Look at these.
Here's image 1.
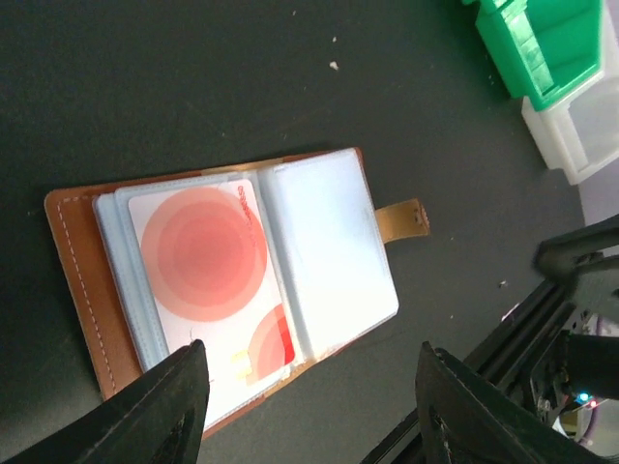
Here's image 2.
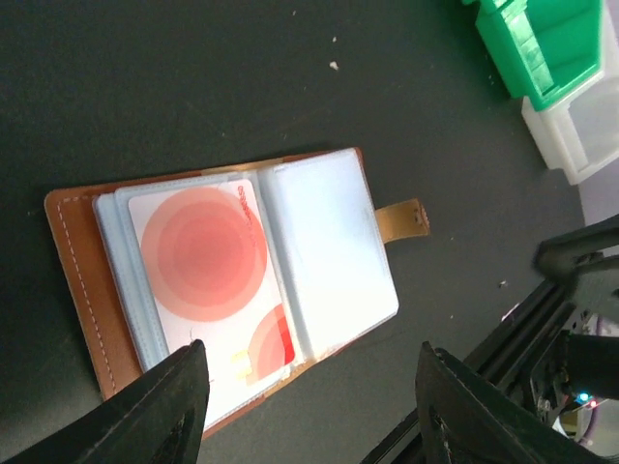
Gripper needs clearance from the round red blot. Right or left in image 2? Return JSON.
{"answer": "right"}

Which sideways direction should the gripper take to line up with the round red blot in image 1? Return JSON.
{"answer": "left"}

